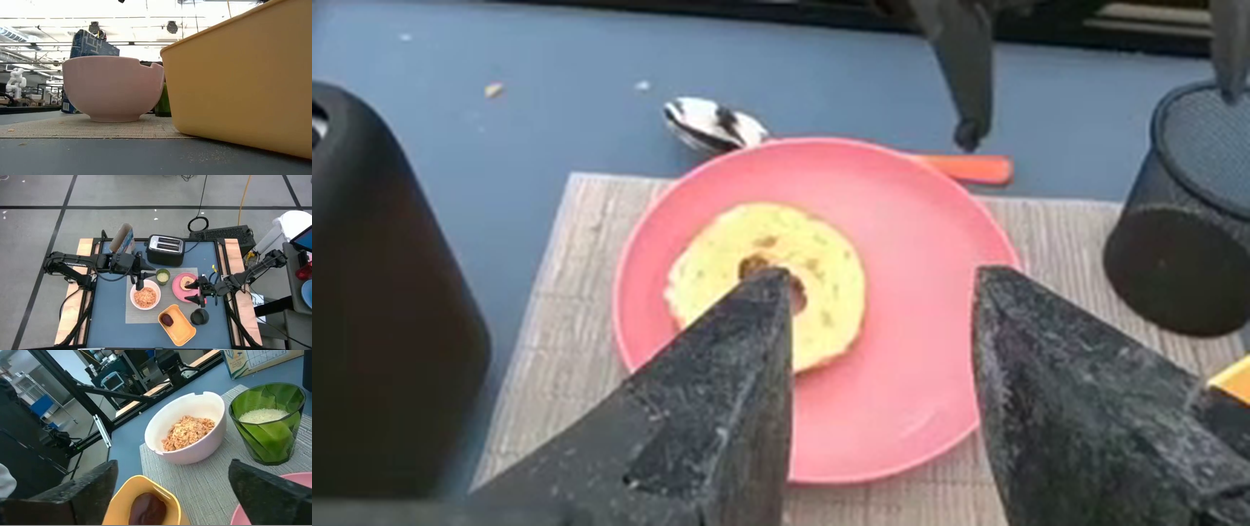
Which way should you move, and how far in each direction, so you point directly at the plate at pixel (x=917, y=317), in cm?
Right 4.1 cm, then down 18.4 cm
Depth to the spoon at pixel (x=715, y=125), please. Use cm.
About 54.2 cm
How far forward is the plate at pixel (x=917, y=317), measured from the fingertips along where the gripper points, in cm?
About 31.7 cm
